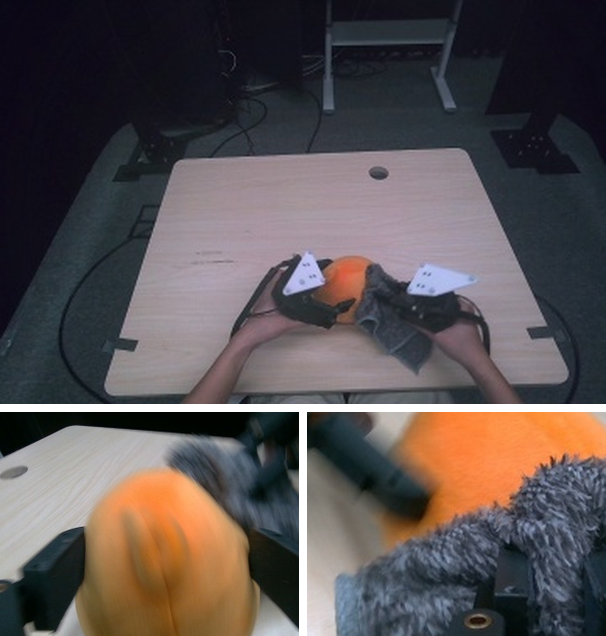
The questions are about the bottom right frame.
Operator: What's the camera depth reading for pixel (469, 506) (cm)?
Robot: 11.8 cm
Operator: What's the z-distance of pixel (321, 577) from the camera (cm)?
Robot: 21.8 cm
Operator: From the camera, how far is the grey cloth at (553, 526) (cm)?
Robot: 8.0 cm
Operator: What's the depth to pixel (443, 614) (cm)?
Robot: 8.3 cm
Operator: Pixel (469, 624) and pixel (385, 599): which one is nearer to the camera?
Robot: pixel (469, 624)
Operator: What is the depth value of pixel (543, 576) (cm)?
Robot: 7.8 cm
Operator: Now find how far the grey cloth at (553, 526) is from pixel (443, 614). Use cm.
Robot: 3.4 cm
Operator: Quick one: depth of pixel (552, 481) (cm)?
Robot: 8.9 cm
